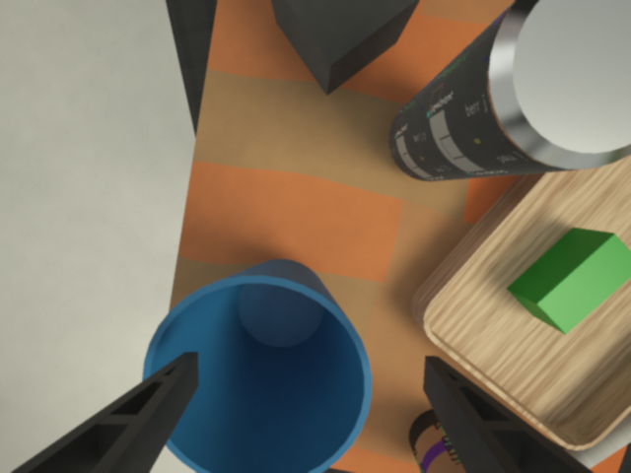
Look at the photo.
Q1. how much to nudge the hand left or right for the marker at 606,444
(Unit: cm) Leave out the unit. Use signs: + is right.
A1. 20.0

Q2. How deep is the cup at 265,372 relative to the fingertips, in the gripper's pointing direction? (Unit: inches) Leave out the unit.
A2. 3.1

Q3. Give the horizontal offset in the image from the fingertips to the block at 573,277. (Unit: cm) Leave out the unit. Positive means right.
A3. 14.9

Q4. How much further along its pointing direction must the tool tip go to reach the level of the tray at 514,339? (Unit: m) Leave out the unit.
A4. 0.109

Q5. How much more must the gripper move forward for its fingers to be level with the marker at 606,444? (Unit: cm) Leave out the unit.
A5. 9.7

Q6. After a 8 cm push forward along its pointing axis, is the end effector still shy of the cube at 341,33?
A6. Nope

